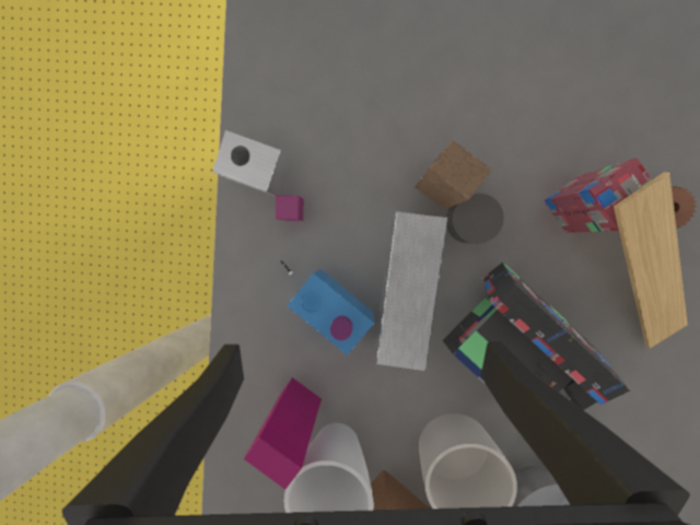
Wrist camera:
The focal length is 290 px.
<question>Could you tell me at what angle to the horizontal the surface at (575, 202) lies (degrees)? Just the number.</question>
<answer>90</answer>
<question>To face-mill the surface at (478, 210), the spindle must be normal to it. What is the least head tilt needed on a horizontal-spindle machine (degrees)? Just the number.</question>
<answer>90</answer>
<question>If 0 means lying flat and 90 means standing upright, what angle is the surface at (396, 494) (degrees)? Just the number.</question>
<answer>90</answer>
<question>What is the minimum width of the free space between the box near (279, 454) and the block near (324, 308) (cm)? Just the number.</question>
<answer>9.2</answer>
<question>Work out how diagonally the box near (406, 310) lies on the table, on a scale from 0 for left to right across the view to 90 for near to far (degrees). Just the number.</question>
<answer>83</answer>
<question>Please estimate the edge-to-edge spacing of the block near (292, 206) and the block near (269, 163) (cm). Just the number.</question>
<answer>0.6</answer>
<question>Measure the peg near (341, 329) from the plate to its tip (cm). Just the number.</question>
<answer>1.5</answer>
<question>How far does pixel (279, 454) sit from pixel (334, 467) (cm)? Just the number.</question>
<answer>16.4</answer>
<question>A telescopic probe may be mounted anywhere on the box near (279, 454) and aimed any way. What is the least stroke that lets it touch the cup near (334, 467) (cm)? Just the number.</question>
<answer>0.8</answer>
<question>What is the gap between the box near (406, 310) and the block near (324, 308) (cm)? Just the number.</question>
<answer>0.8</answer>
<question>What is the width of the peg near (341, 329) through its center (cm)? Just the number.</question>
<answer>2.5</answer>
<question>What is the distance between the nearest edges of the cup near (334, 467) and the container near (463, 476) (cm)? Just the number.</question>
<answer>6.5</answer>
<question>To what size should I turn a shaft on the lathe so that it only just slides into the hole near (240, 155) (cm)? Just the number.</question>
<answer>2.4</answer>
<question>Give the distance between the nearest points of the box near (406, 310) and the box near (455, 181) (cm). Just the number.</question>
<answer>1.9</answer>
